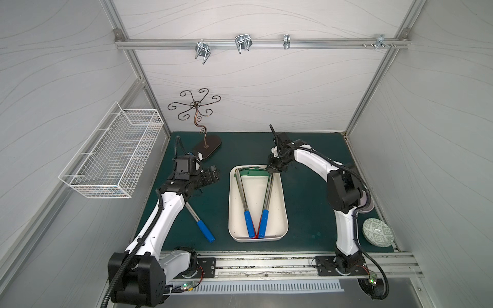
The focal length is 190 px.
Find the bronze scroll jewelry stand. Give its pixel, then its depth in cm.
(201, 100), 94.8 cm
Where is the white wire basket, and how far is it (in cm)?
(112, 162), 70.0 cm
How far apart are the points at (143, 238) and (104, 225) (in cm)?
43.2
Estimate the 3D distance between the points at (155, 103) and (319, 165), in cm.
93.0
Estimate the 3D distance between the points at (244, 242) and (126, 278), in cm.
47.8
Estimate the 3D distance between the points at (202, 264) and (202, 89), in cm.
82.1
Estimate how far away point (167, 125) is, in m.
1.198
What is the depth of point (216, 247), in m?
0.817
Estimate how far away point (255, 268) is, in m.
0.762
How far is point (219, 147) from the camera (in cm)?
116.6
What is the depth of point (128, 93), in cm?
85.3
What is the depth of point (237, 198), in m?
0.942
